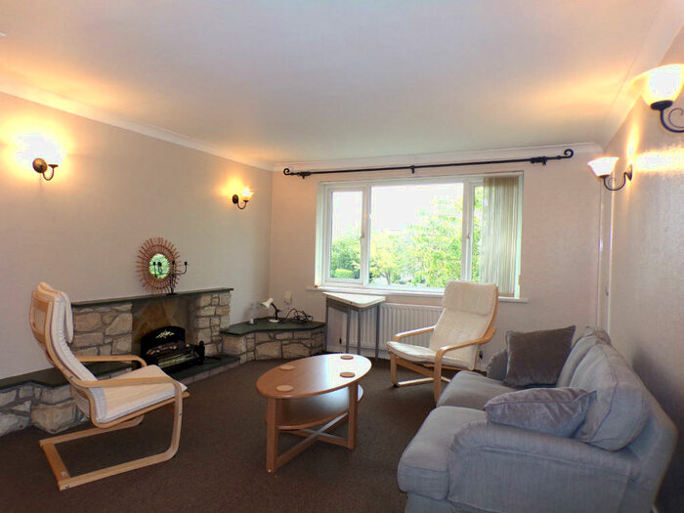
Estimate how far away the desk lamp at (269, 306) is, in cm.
594.7
